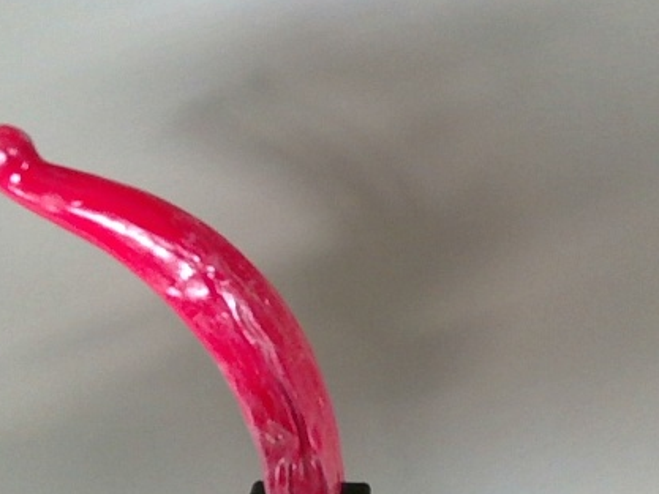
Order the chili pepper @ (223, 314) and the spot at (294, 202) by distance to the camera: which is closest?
The chili pepper @ (223, 314) is closer to the camera.
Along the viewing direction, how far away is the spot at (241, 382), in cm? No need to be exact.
Estimated at 12 centimeters.
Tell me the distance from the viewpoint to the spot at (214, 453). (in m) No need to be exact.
It's 0.26 meters away.
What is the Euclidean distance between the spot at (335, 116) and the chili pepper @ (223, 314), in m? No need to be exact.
About 0.10 meters apart.
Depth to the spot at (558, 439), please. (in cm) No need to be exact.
Close to 25 centimeters.
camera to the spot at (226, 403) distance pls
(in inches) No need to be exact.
Roughly 10 inches from the viewpoint.
